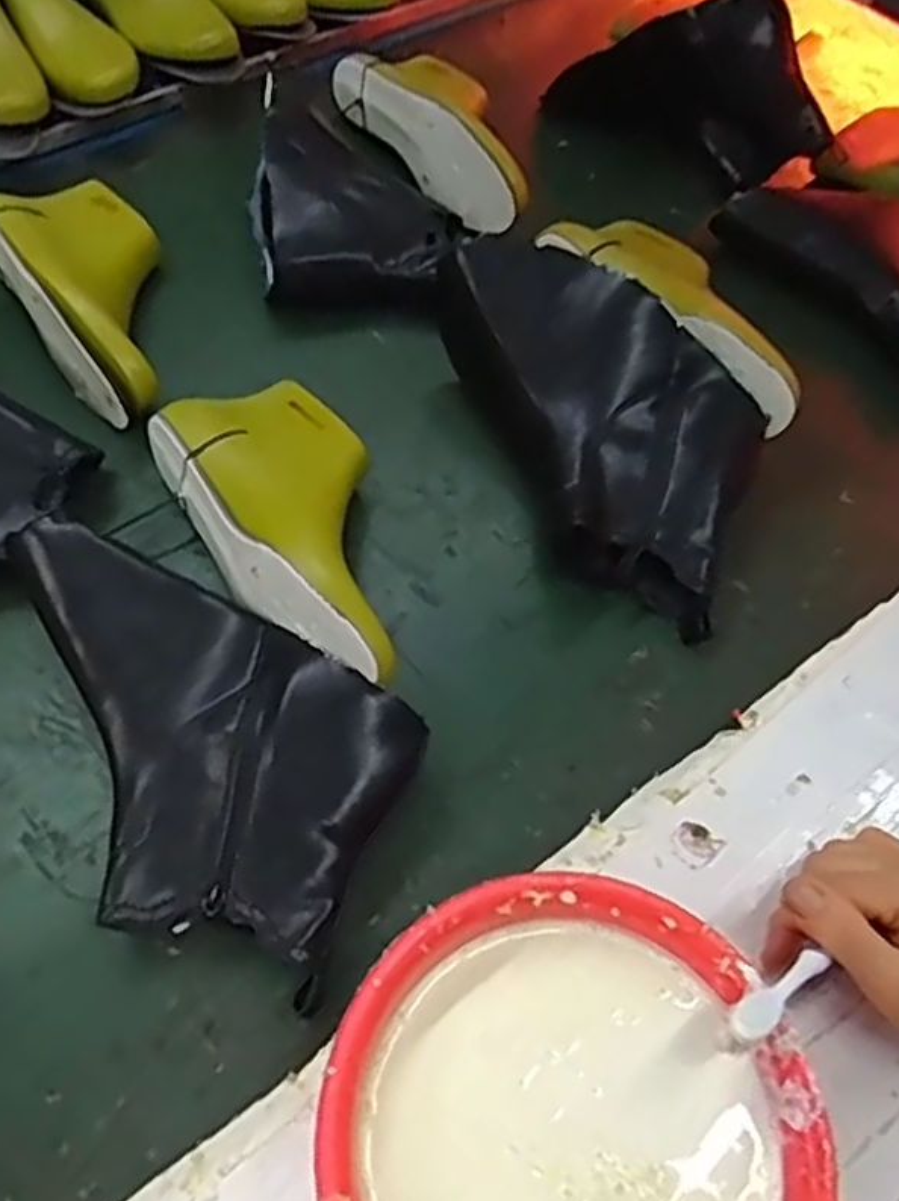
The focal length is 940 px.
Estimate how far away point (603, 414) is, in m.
0.581
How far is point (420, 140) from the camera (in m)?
0.799
